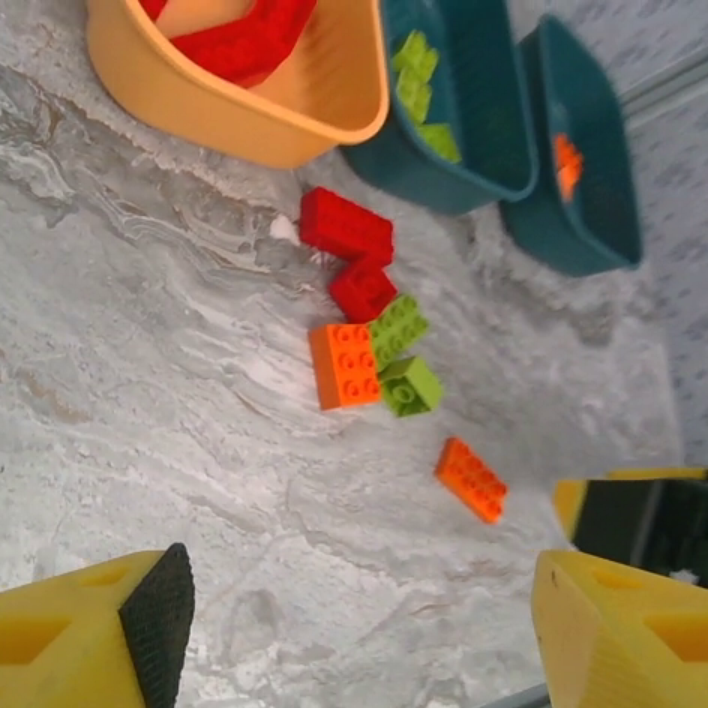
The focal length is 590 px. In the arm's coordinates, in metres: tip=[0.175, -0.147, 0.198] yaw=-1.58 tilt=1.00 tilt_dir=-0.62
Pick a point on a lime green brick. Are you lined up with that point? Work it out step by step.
Lime green brick: at (413, 390)
Where the gripper would land if it went straight down: (33, 564)
Error right in the picture: about 0.192 m
Error up in the picture: about 0.101 m
Picture right, in the arm's axes = (cos(yaw), sin(yaw)) = (cos(-1.58), sin(-1.58)) = (-0.009, -1.000)
Picture up, in the arm's axes = (-sin(yaw), cos(yaw)) = (1.000, -0.009)
Move = error right * picture right + error up * picture up = 0.192 * (-0.009, -1.000) + 0.101 * (1.000, -0.009) = (0.099, -0.193) m
New position = tip + move = (0.175, -0.147) + (0.099, -0.193) = (0.274, -0.340) m
Distance to move = sqrt(0.099^2 + (-0.193)^2) = 0.217 m
Lined up (within 0.02 m)? 0.217 >= 0.02, so no
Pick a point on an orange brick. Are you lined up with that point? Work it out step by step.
Orange brick: at (344, 359)
Where the gripper would land if it went straight down: (33, 564)
Error right in the picture: about 0.141 m
Error up in the picture: about 0.111 m
Picture right, in the arm's axes = (cos(yaw), sin(yaw)) = (cos(-1.58), sin(-1.58)) = (-0.009, -1.000)
Picture up, in the arm's axes = (-sin(yaw), cos(yaw)) = (1.000, -0.009)
Move = error right * picture right + error up * picture up = 0.141 * (-0.009, -1.000) + 0.111 * (1.000, -0.009) = (0.110, -0.142) m
New position = tip + move = (0.175, -0.147) + (0.110, -0.142) = (0.285, -0.289) m
Distance to move = sqrt(0.110^2 + (-0.142)^2) = 0.180 m
Lined up (within 0.02 m)? 0.180 >= 0.02, so no
